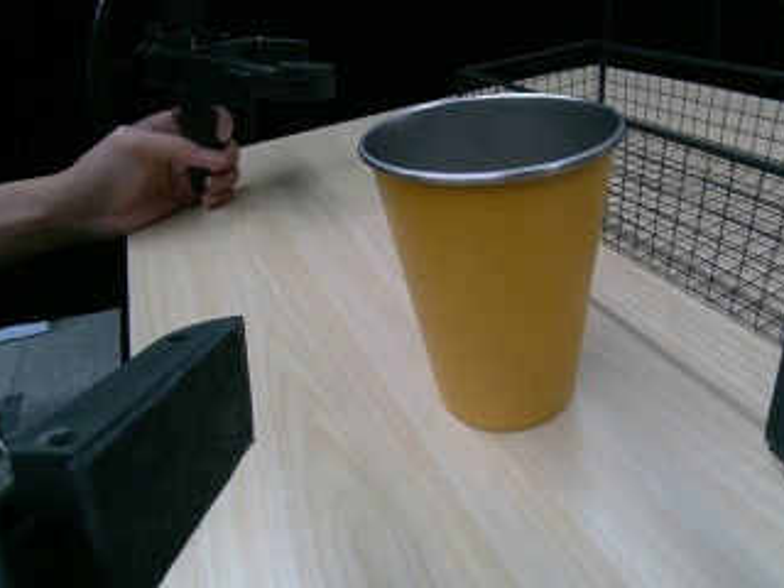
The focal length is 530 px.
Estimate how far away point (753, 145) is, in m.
0.435
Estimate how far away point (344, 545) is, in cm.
17.8
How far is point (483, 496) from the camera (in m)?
0.188
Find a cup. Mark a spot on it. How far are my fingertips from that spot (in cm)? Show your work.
Where the fingertips would meet: pixel (497, 324), depth: about 11.2 cm
Cup: pixel (496, 258), depth: about 15.7 cm
Ahead = object depth - fingertip depth = 15.7 - 11.2 = 4.5 cm
Right of the fingertips: about 0.3 cm
Down from the fingertips: about -1.7 cm
Total distance = sqrt(ahead^2 + right^2 + down^2) = sqrt(4.5^2 + 0.3^2 + (-1.7)^2) = 4.8 cm
